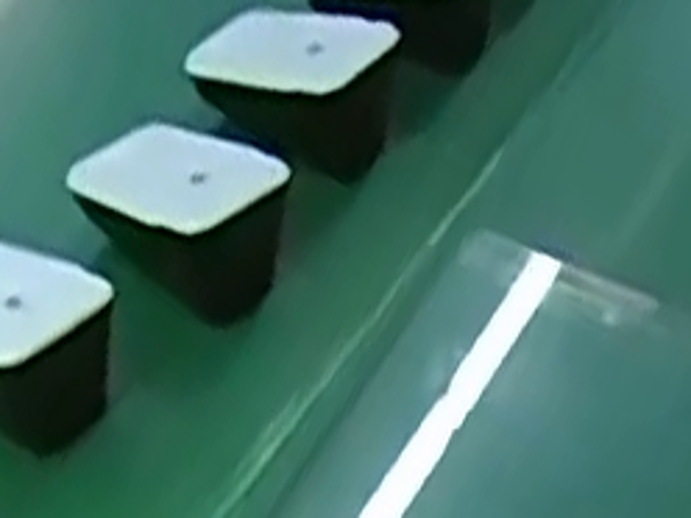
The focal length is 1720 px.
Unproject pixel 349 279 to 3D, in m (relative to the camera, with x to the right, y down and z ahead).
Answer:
(0.001, 0.007, 0.565)

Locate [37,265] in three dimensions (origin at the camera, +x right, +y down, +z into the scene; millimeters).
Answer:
(-88, 2, 489)

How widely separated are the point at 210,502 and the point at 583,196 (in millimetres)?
334

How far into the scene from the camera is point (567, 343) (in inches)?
21.49

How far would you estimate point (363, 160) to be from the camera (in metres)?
0.593

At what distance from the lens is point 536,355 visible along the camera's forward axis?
21.85 inches

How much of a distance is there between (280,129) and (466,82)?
11.0 centimetres

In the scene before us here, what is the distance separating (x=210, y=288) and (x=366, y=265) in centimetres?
5.9

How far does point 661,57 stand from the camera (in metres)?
0.718

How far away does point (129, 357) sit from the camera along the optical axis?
0.565 metres

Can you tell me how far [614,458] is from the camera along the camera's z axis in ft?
1.908

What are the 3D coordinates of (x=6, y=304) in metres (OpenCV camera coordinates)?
(-0.096, 0.013, 0.486)

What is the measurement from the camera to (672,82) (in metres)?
0.726

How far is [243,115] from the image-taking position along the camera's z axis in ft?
1.928

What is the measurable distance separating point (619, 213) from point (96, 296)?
0.425m

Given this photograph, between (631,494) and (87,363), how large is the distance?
8.08 inches

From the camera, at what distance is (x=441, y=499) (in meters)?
0.633
